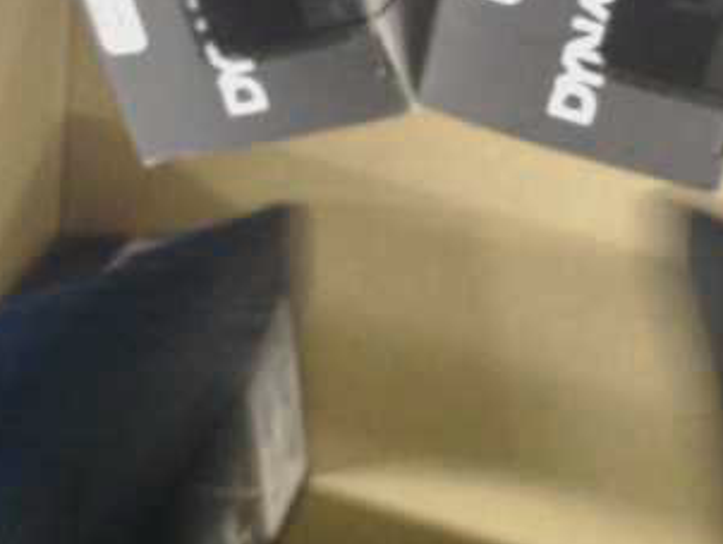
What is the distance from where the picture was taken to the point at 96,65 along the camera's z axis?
0.304 metres

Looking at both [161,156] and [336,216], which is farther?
[336,216]

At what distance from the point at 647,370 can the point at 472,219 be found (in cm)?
4.6

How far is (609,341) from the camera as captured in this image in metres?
0.303

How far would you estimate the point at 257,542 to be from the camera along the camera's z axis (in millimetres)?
307

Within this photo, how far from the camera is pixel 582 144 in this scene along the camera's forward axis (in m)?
0.224

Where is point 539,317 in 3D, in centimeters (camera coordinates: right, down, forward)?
(3.5, 0.9, 30.4)

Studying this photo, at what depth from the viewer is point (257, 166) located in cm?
30.5

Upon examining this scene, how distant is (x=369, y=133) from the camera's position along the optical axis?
0.967 ft

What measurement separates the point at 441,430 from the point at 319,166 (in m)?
0.063

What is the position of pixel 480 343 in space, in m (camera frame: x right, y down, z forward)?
(0.024, 0.014, 0.312)

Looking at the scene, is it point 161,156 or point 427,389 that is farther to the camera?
point 427,389

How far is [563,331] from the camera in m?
0.304

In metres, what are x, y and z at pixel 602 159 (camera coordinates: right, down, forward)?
(0.035, -0.016, 0.224)

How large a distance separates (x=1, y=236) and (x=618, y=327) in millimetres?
119

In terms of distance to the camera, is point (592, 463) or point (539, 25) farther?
point (592, 463)

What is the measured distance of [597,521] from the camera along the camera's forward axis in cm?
32.5

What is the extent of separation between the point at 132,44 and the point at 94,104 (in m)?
0.073

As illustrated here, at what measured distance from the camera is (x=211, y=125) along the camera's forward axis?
240mm

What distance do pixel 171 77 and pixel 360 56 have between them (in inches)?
1.20
